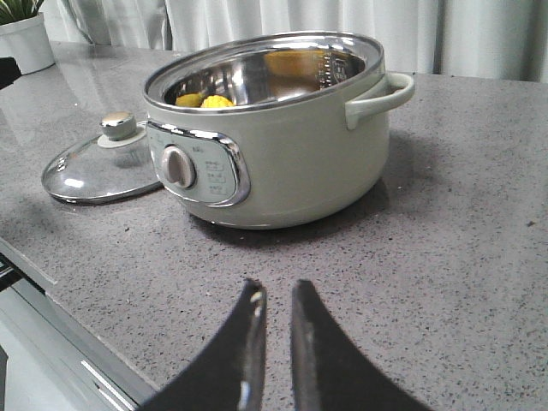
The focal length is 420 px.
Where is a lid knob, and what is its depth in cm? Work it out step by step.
Location: (118, 124)
Endpoints: (114, 112), (123, 139)
Span in pixels = sqrt((123 - 114)^2 + (139 - 112)^2) = 28 px
Actual span: about 4.1 cm
Distance from the camera = focal length * actual span / span in pixels = 420 * 4.1 / 28 = 61.5 cm
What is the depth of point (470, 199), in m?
0.41
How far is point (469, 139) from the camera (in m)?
0.50
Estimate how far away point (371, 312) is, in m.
0.31
